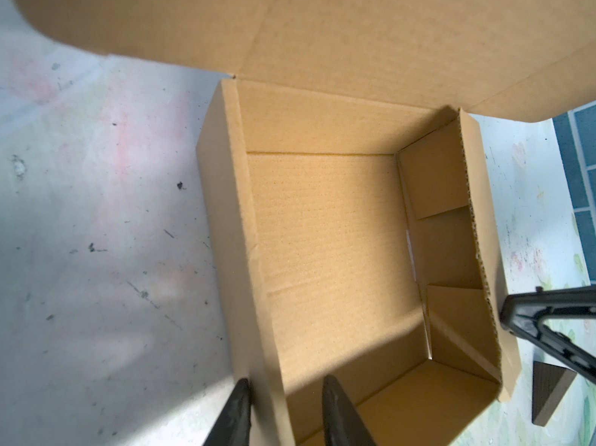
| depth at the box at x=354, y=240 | 16.6 centimeters |
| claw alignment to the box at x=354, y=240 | right: 4.4 centimeters, up: 1.1 centimeters |
